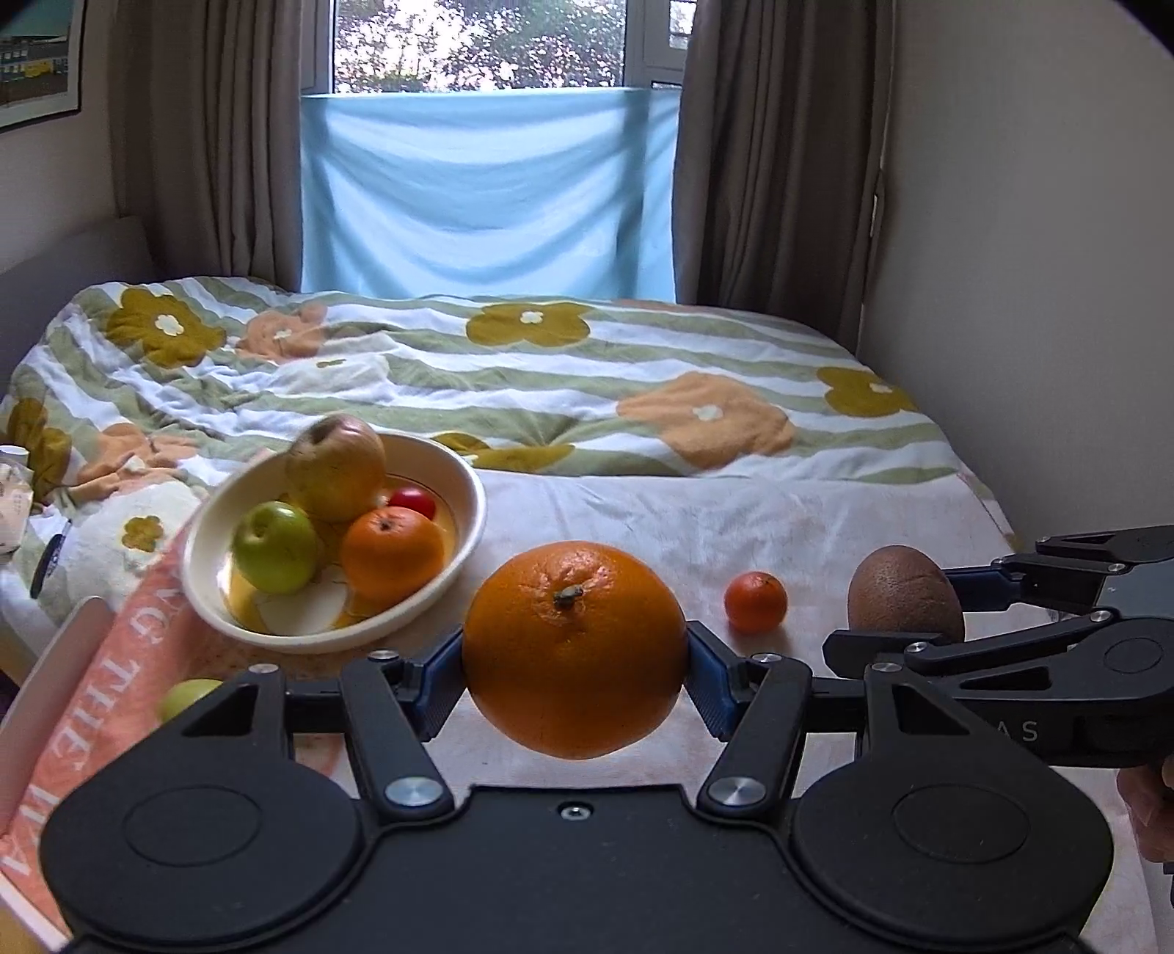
How wide must the gripper open to fit around the large orange at (577, 647)?
a. 1.0 in
b. 2.1 in
Answer: b
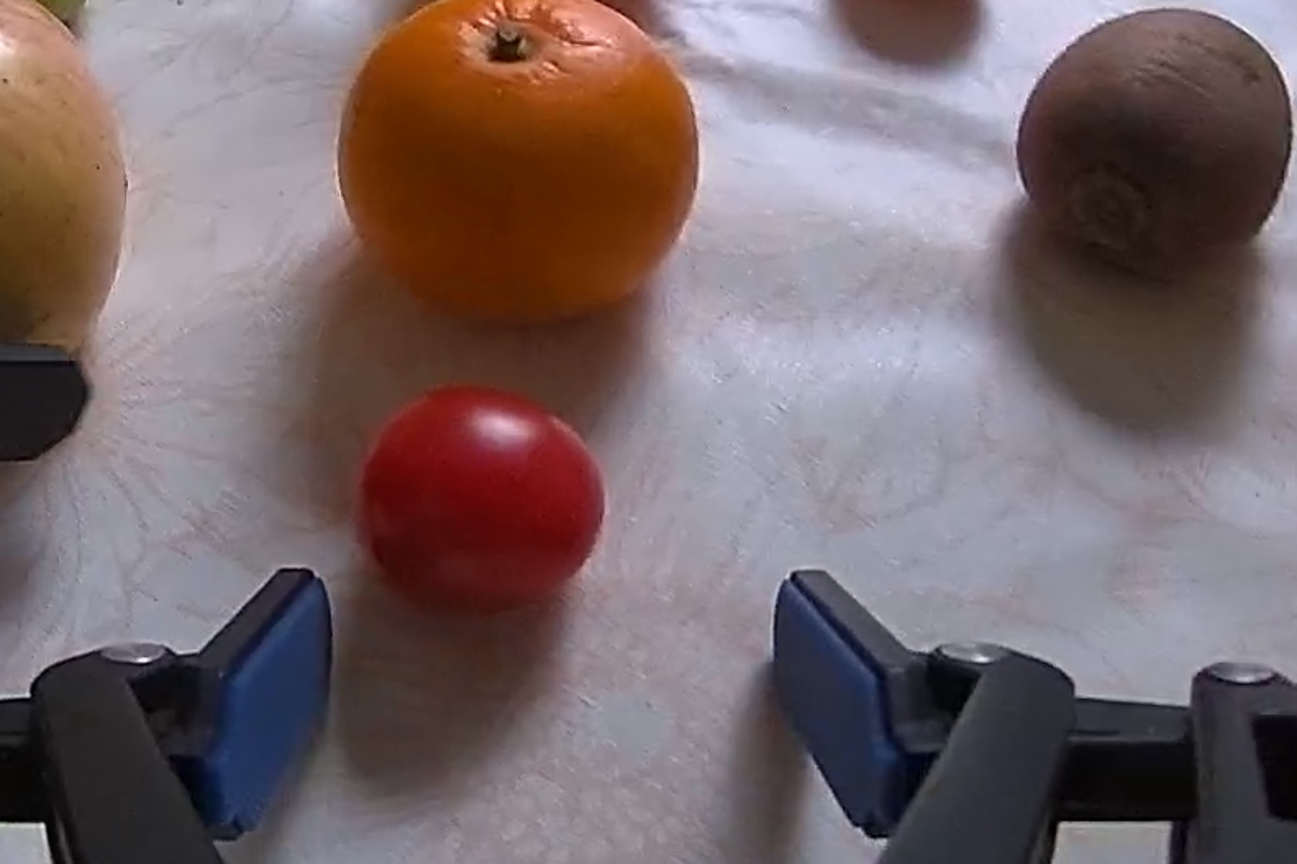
How wide must the gripper open to fit around the tomato at (477, 500)?
a. 1.3 in
b. 0.6 in
Answer: a
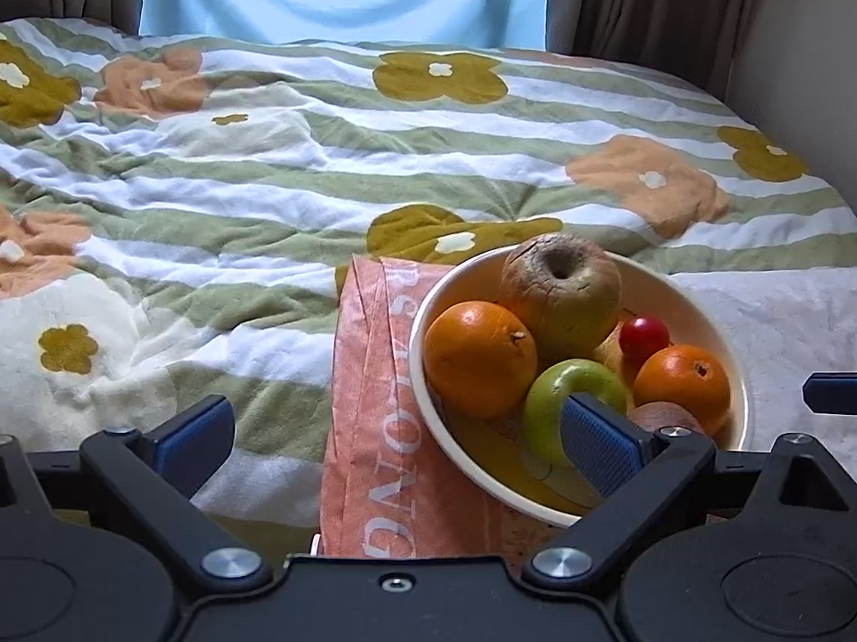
How wide must the gripper open to fit around the small orange fruit at (477, 354)?
a. 0.6 in
b. 2.1 in
c. 1.1 in
d. 4.1 in
Answer: b
